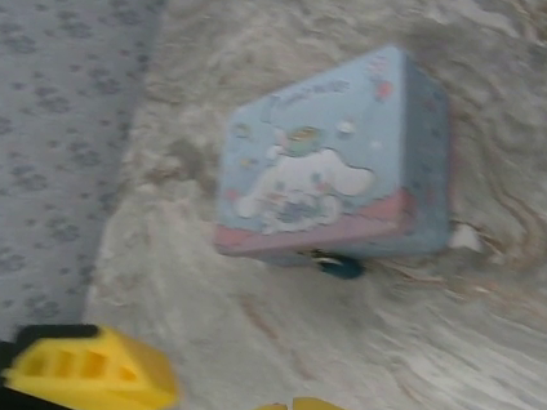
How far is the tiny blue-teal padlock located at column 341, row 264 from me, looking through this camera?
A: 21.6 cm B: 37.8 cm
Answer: B
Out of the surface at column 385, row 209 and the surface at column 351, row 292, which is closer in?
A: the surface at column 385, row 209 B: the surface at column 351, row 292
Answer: A
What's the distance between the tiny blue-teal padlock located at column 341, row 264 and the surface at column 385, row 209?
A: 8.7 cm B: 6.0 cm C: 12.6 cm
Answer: A
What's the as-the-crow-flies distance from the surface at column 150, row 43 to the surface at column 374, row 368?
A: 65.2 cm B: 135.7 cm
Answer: A
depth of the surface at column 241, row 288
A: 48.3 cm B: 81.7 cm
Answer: A
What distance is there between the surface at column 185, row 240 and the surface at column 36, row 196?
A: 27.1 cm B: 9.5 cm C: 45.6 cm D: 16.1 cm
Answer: A
